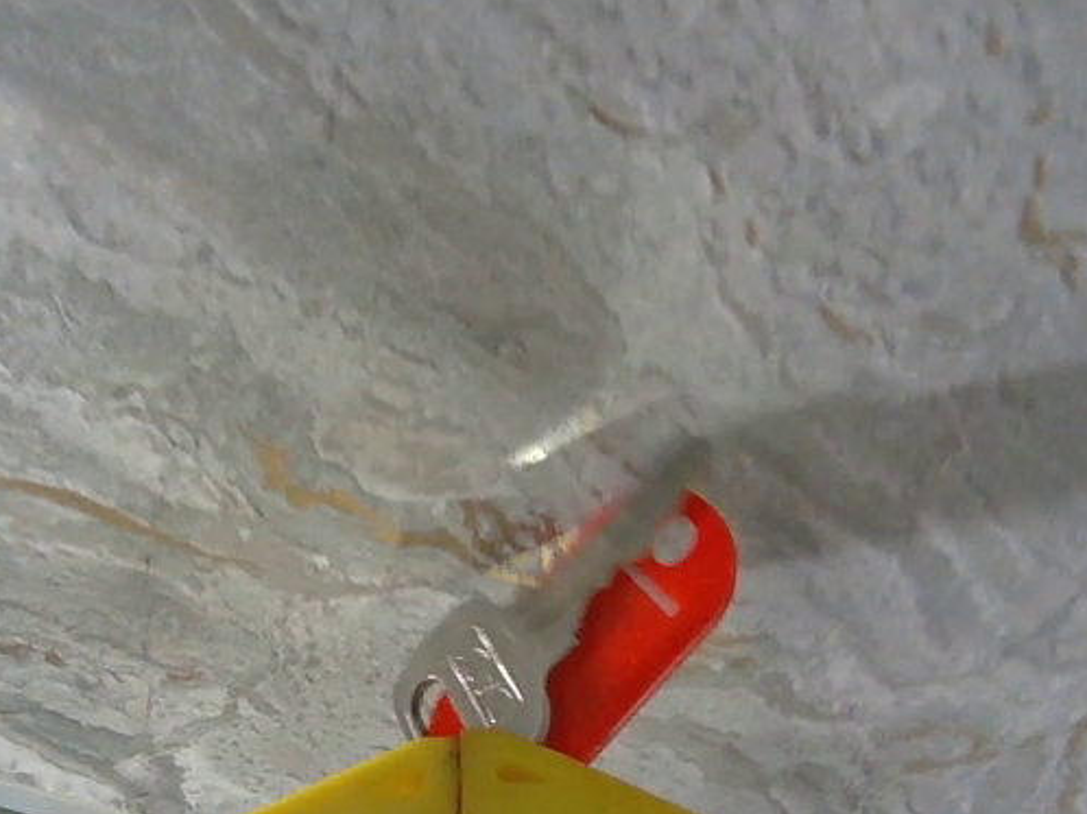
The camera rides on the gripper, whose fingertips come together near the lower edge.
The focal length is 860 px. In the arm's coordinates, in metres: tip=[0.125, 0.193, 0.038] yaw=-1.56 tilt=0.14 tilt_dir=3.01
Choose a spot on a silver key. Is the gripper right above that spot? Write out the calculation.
Silver key: pixel (483, 684)
Where the gripper would land: (458, 655)
Offset right in the image ≈ 0.004 m
Offset up in the image ≈ -0.002 m
Image right, in the arm's axes = (cos(yaw), sin(yaw)) = (cos(-1.56), sin(-1.56)) = (0.011, -1.000)
Image up, in the arm's axes = (-sin(yaw), cos(yaw)) = (1.000, 0.011)
Move = offset right × image right + offset up × image up = 0.004 × (0.011, -1.000) + (-0.002) × (1.000, 0.011) = (-0.002, -0.004) m
Target = tip + move = (0.125, 0.193) + (-0.002, -0.004) = (0.123, 0.189) m
Length of the move = √((-0.002)² + (-0.004)²) = 0.004 m
Lined up (within 0.02 m)? 0.004 < 0.02, so yes
